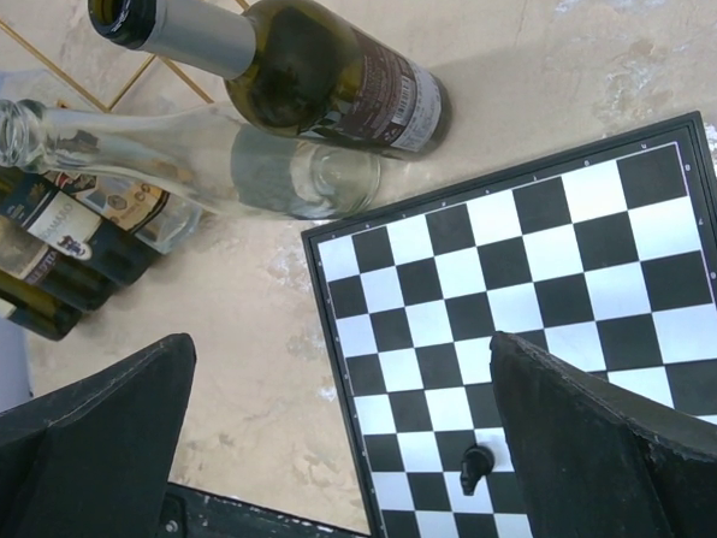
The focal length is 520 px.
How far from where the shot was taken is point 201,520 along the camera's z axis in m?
0.616

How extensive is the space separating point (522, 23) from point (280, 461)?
0.468 metres

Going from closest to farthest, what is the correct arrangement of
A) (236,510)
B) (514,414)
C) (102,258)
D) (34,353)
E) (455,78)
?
(514,414), (455,78), (102,258), (236,510), (34,353)

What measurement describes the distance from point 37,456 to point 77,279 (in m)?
0.578

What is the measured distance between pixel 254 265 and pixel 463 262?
0.232 meters

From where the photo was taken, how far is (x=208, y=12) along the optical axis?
220 mm

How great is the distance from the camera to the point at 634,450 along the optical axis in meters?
0.069

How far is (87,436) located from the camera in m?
0.100

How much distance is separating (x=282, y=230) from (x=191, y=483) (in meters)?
0.339

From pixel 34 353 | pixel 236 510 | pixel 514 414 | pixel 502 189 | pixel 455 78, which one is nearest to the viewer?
pixel 514 414

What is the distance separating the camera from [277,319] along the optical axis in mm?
536

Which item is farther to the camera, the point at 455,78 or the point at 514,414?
the point at 455,78

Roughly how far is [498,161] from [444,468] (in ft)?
0.841

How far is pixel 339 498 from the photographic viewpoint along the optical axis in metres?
0.517

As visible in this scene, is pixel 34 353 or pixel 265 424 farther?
pixel 34 353

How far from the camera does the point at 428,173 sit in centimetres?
44.4

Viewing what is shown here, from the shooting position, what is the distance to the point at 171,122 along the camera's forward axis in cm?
29.9

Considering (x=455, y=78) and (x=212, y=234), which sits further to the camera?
(x=212, y=234)

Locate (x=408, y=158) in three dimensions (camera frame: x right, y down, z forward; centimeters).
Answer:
(4.0, -8.9, 42.7)

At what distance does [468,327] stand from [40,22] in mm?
692

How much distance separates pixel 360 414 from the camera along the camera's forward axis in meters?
0.474

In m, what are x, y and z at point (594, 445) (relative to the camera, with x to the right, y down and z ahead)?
(0.032, 0.024, 0.072)

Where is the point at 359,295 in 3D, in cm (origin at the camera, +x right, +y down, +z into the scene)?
(0.0, 2.4, 46.4)
